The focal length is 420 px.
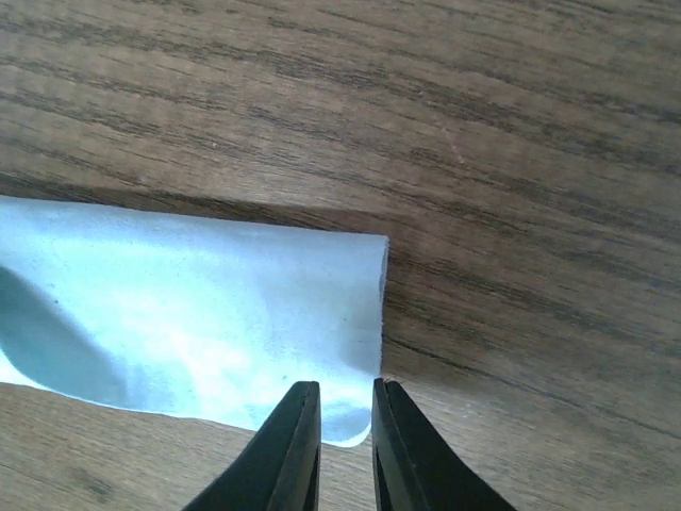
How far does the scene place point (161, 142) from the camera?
0.353ft

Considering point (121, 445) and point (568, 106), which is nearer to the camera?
point (568, 106)

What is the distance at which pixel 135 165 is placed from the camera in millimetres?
111

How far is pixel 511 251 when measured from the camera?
9.8 cm

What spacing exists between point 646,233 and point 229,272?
0.321 feet

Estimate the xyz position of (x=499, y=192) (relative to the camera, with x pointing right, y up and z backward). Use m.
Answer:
(0.037, 0.015, -0.095)

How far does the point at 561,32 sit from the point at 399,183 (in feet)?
0.148

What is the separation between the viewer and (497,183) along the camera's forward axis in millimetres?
95

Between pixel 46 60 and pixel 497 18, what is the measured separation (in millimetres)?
113

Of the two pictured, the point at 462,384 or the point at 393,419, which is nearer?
the point at 393,419

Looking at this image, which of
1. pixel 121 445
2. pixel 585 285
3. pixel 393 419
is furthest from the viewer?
pixel 121 445

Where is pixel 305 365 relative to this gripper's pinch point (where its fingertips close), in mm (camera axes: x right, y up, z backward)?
(-10, 4, -18)

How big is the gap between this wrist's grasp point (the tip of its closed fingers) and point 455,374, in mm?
32

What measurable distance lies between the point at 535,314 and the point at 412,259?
0.033 m

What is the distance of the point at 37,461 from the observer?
14.6 cm

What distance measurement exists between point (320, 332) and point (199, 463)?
0.216 ft

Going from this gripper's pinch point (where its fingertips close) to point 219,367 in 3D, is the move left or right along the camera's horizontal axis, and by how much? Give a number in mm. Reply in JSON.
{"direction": "left", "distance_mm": 36}

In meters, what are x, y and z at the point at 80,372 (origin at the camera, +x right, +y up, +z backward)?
(-0.080, -0.036, -0.127)

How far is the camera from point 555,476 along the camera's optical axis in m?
0.110

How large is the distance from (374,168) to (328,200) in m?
0.014

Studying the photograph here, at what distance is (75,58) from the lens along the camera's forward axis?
0.349ft

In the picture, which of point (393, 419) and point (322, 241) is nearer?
point (393, 419)

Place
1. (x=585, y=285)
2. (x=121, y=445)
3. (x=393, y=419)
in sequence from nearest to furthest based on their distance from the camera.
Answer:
1. (x=393, y=419)
2. (x=585, y=285)
3. (x=121, y=445)

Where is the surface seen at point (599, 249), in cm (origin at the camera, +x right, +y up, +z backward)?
(6.0, 0.1, -9.4)

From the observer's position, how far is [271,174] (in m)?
0.104

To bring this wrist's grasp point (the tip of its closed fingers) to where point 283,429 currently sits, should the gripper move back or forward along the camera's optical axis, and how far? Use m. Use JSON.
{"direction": "back", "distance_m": 0.027}

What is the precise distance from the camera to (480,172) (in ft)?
0.312
